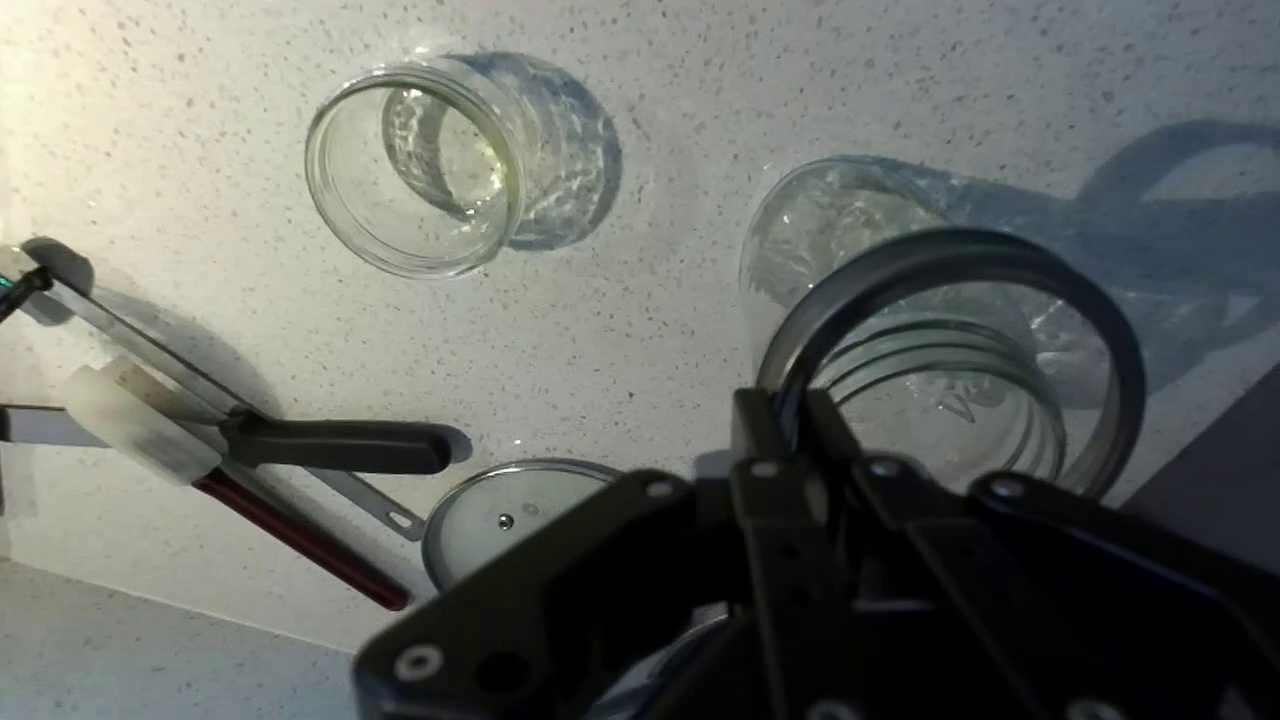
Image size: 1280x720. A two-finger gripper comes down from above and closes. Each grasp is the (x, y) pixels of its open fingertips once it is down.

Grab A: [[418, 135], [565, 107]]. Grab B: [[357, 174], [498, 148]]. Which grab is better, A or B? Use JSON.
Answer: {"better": "A", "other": "finger_hits_object"}

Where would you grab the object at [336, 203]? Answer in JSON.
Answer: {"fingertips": [[454, 204], [514, 253]]}

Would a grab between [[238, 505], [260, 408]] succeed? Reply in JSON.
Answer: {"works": true}

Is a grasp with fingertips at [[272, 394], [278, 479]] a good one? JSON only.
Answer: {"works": true}

